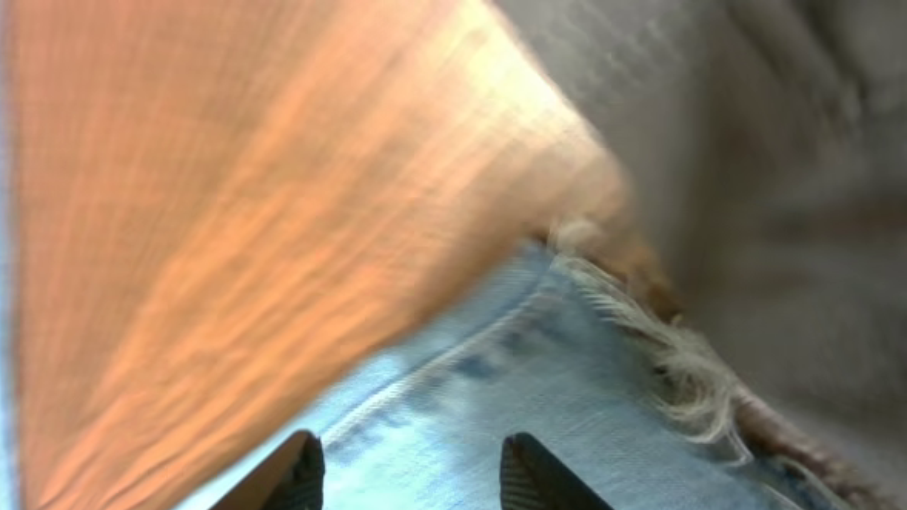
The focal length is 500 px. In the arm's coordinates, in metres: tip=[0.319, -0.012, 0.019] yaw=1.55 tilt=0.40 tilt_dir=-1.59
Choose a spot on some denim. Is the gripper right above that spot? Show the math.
Denim: pixel (538, 402)
Where the gripper would land: (464, 363)
Error right in the picture ≈ 0.018 m
Error up in the picture ≈ -0.006 m
Picture right, in the arm's axes = (cos(yaw), sin(yaw)) = (cos(1.55), sin(1.55)) = (0.021, 1.000)
Picture up, in the arm's axes = (-sin(yaw), cos(yaw)) = (-1.000, 0.021)
Move = error right × picture right + error up × picture up = 0.018 × (0.021, 1.000) + (-0.006) × (-1.000, 0.021) = (0.006, 0.018) m
Goal = tip + move = (0.319, -0.012) + (0.006, 0.018) = (0.325, 0.006) m
Distance to move = √(0.006² + 0.018²) = 0.019 m
Lined up (within 0.02 m)? 0.019 < 0.02, so yes
